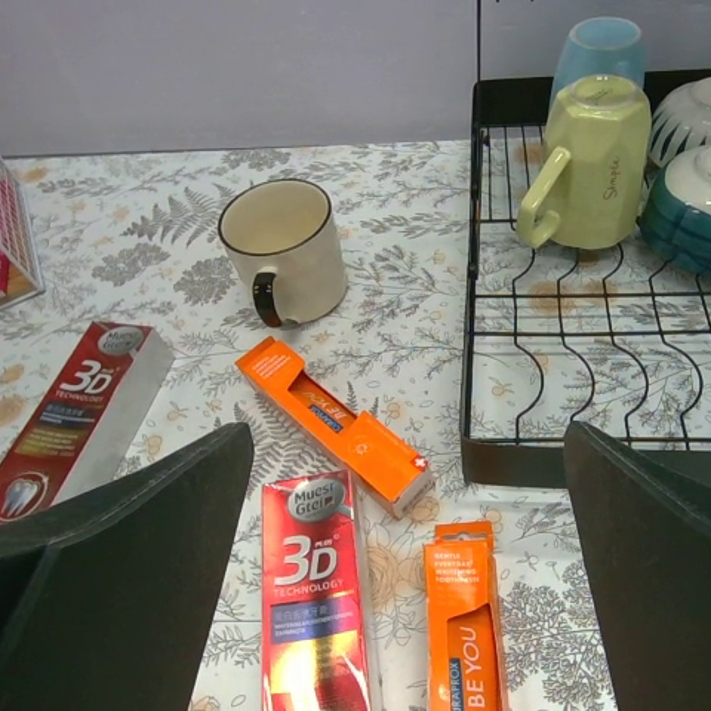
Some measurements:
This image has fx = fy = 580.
Which of the image's two halves, left or right, should you print if you want the red carton at (70,451) in the print? -> left
Suppose a robot must pull the red carton at (70,451), not push it, so it lines up with the image centre. Which side of the red carton at (70,451) should the gripper hold, left or right? -> right
